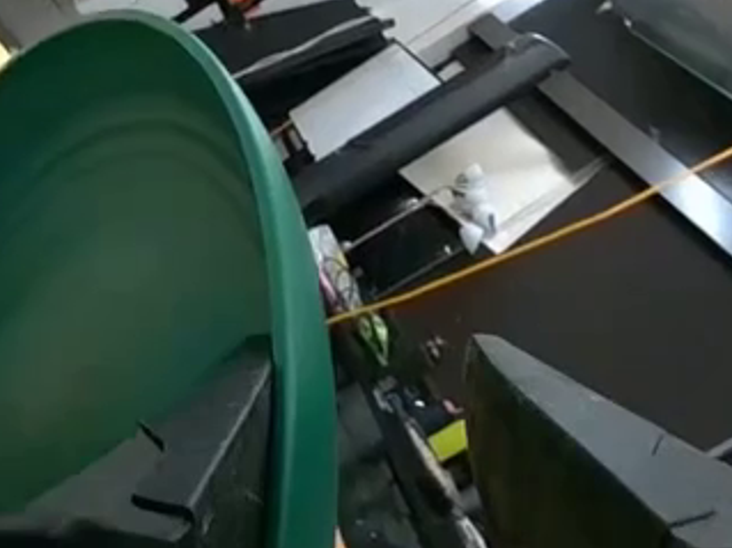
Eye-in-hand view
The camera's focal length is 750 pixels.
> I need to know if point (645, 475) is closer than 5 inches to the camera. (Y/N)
Y.
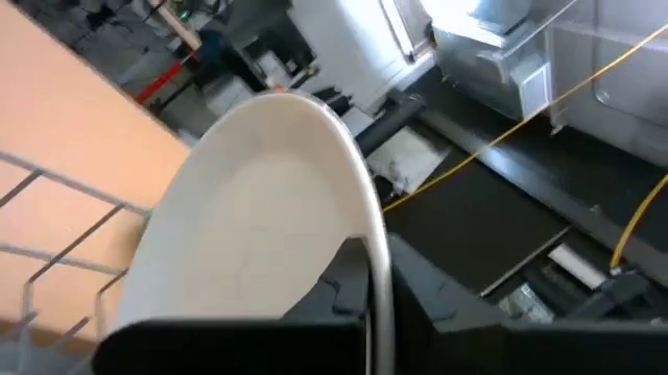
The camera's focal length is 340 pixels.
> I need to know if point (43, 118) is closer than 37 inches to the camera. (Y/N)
Y.
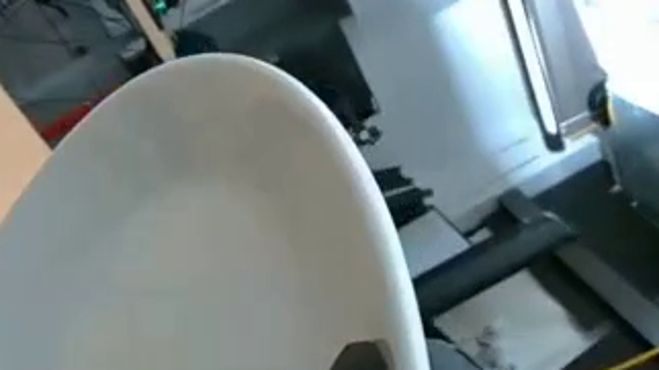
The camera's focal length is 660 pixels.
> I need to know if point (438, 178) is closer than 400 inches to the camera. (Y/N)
Y.
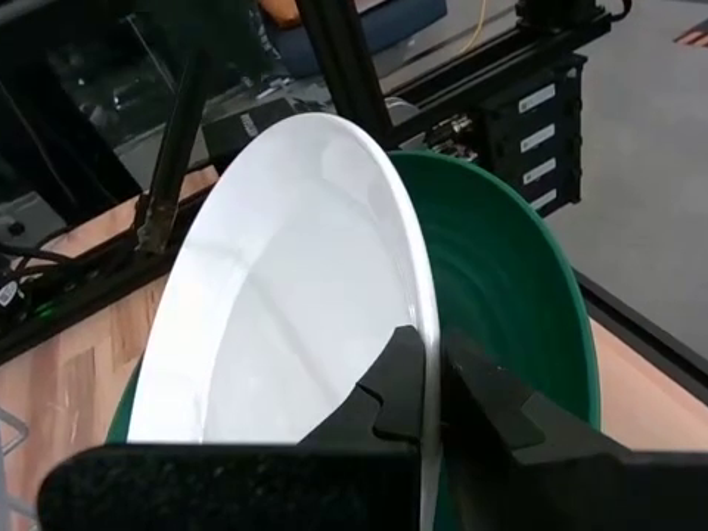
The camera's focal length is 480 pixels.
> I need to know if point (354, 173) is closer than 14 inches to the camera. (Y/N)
Y.
